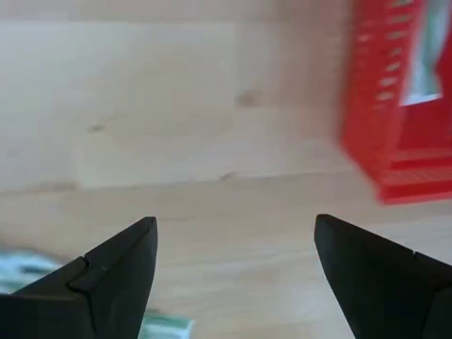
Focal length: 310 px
Say the move that gets the fingers lined up with the red tray @ [429, 104]. A rough figure will do.
14 centimeters right; 3 centimeters up
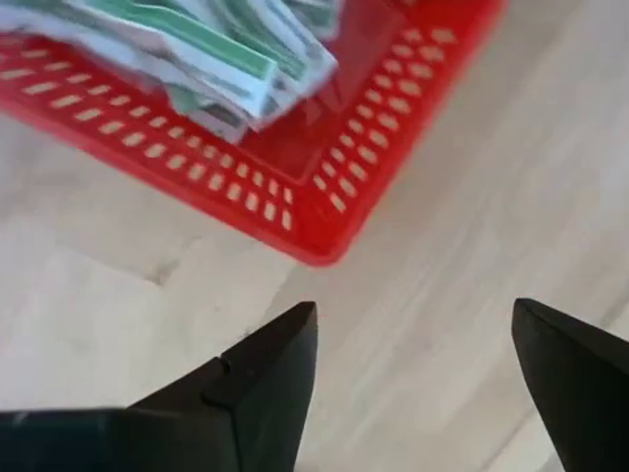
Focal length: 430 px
Say the move that gets the fingers lined up with the red tray @ [342, 156]. A rough figure will do.
2 centimeters left; 3 centimeters up
